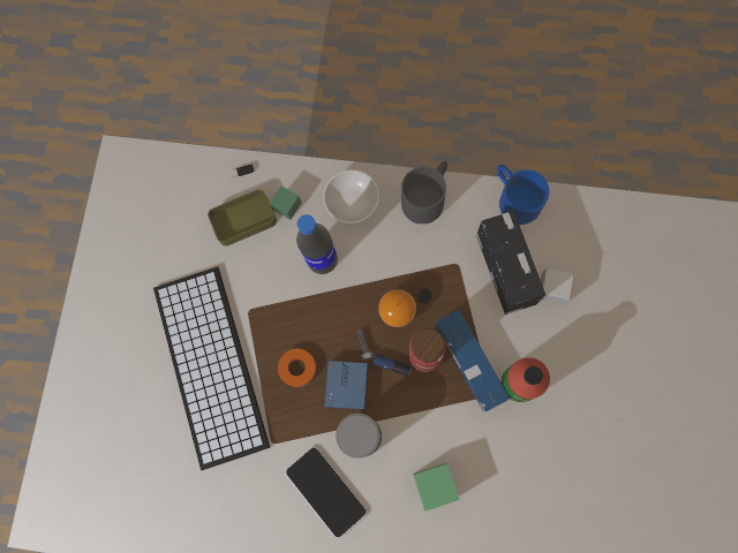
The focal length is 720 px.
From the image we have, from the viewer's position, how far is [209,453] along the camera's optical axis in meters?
1.303

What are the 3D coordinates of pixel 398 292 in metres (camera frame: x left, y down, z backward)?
(-0.054, 0.028, -1.315)

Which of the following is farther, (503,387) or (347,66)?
(347,66)

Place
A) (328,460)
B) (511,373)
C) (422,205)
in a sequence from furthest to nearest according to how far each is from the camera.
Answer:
(422,205) → (328,460) → (511,373)

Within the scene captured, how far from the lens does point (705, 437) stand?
1.281 metres

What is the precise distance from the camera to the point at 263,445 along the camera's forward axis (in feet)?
4.278

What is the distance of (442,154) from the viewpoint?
2.216m

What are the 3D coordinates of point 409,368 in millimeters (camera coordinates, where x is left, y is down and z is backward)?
(-75, 167, -1316)

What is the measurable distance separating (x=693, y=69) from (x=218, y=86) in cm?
149.3

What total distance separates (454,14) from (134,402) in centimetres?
162.5

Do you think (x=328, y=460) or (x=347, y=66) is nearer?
(x=328, y=460)

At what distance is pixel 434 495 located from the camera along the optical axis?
122.3 cm

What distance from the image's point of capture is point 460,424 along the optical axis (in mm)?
1308

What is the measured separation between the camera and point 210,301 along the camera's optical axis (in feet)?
4.487

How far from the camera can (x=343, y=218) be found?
1396 millimetres

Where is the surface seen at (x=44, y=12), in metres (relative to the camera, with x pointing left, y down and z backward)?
(1.084, -0.884, -2.405)

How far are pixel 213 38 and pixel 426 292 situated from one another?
142.1 centimetres

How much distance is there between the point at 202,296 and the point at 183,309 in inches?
1.67

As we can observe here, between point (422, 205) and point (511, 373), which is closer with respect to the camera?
point (511, 373)

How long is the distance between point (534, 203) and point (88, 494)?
0.995 meters

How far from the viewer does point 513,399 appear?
50.82 inches

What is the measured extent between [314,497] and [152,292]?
1.633 ft

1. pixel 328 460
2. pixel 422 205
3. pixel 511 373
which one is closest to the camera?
pixel 511 373
